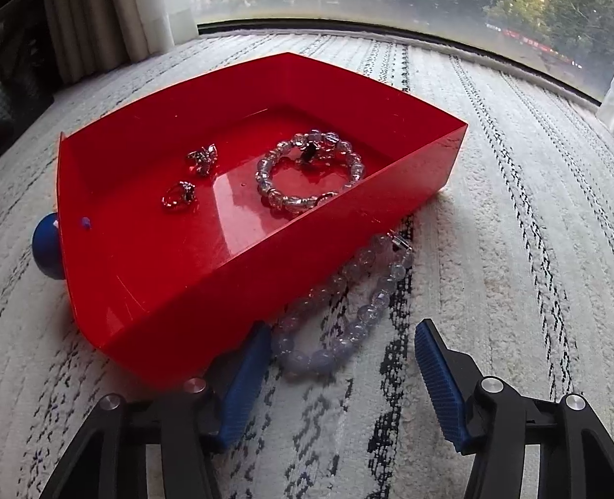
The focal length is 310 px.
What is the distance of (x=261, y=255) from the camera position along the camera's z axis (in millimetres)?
97

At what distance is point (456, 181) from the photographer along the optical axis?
196 millimetres

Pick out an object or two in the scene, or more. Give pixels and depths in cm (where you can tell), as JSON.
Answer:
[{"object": "pale beaded bracelet", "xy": [348, 304]}, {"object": "red tray", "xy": [182, 296], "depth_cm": 8.2}]

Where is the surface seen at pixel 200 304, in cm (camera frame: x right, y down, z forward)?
(-3.3, 1.7, 8.9)

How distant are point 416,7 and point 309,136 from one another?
1.619ft

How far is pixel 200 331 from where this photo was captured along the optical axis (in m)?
0.098

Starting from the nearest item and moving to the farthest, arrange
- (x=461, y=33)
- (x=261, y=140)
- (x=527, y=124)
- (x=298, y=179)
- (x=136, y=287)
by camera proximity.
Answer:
(x=136, y=287) < (x=298, y=179) < (x=261, y=140) < (x=527, y=124) < (x=461, y=33)

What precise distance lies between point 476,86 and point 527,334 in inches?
15.17

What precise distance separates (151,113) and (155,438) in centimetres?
20.6

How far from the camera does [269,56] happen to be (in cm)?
22.2

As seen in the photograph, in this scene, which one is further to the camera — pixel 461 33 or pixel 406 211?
pixel 461 33

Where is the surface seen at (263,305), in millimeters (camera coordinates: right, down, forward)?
(-17, 22, 119)

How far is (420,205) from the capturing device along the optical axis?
0.587ft

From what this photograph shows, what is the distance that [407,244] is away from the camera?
0.160 m

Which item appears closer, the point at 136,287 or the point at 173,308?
the point at 173,308

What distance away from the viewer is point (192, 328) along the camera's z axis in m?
0.094

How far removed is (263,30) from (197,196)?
0.519m

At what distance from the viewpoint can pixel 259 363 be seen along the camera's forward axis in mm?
104
